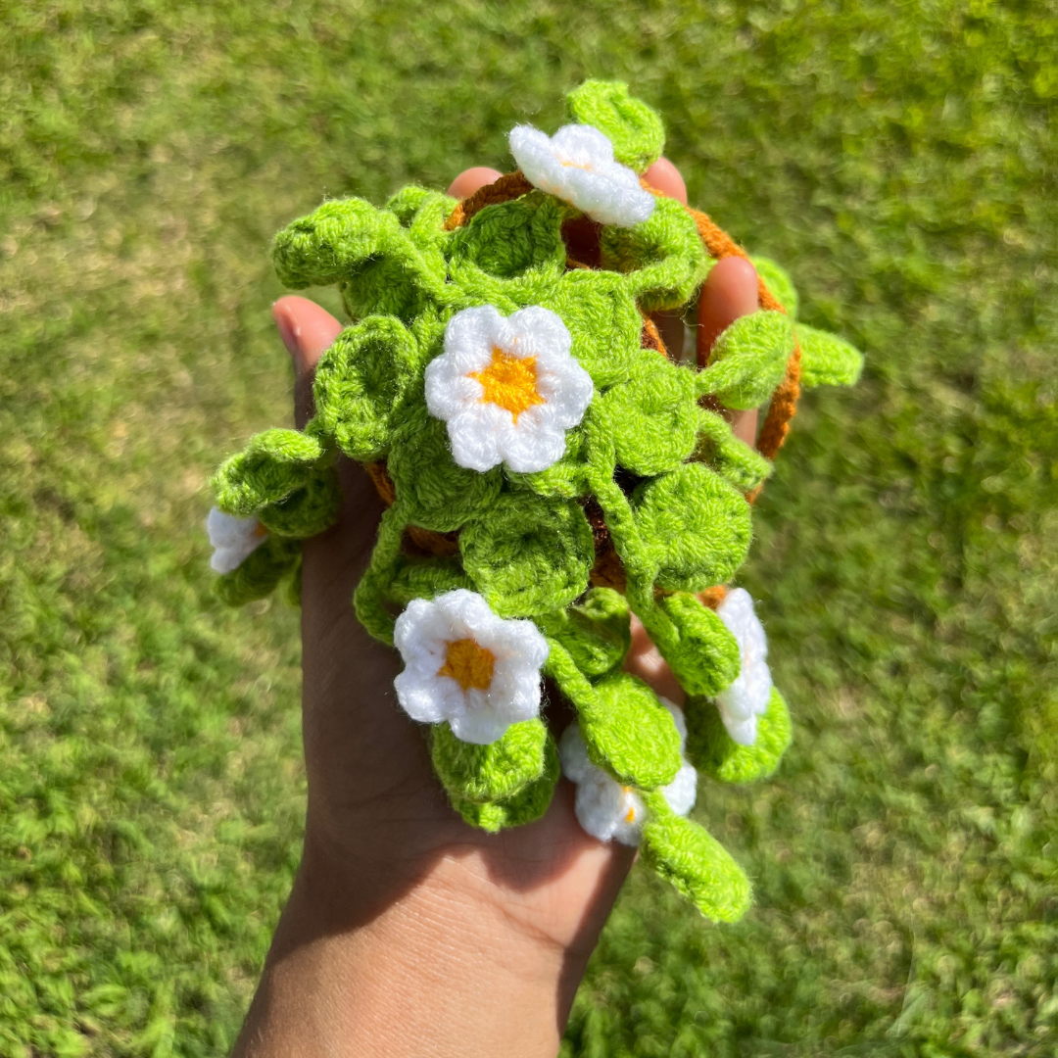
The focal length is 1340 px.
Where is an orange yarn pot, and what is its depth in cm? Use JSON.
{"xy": [649, 339], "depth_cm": 29.0}
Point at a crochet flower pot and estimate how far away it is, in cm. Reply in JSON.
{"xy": [546, 481], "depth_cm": 26.0}
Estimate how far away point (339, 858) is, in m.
0.327
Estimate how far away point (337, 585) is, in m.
0.337
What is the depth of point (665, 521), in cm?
26.9
